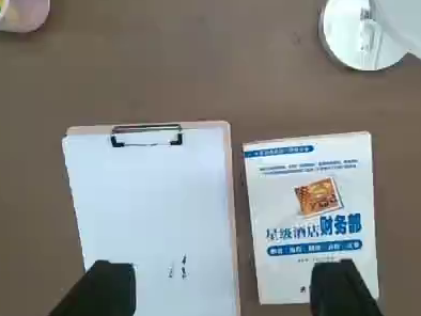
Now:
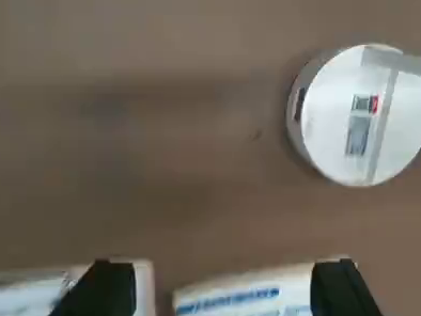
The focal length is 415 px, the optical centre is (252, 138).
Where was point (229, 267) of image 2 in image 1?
[280, 131]
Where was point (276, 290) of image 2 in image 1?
[311, 147]
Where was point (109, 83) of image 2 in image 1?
[206, 6]
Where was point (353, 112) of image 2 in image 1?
[362, 21]
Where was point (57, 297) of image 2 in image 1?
[174, 138]
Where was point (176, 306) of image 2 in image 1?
[244, 151]
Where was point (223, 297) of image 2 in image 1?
[275, 148]
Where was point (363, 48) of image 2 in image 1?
out of view
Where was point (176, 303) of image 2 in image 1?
[244, 149]
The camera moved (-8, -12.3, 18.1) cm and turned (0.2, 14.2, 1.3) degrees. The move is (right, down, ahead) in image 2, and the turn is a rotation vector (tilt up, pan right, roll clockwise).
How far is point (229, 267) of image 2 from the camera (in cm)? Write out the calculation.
Same point in image 1: (280, 131)
Lens distortion: small
Corrected for the turn = (280, 131) rotated by (-0.2, -14.2, -1.3) degrees = (176, 133)
Parallax in y = 133 - 267 = -134 px
Pixels from centre = 133 - 138 = -5 px
Depth = (focal length × move down - pixels from centre × move ahead) / parallax = (415 × (-12.3) - (-5) × 18.1) / (-134) = (-5104.5 - (-90.5)) / (-134) = -5014 / (-134) = 37.4 cm
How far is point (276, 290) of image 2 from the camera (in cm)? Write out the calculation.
Same point in image 1: (311, 147)
Lens distortion: small
Corrected for the turn = (311, 147) rotated by (-0.2, -14.2, -1.3) degrees = (208, 148)
Parallax in y = 148 - 290 = -142 px
Pixels from centre = 148 - 138 = 10 px
Depth = (focal length × move down - pixels from centre × move ahead) / parallax = (415 × (-12.3) - 10 × 18.1) / (-142) = (-5104.5 - 181) / (-142) = -5285.5 / (-142) = 37.2 cm
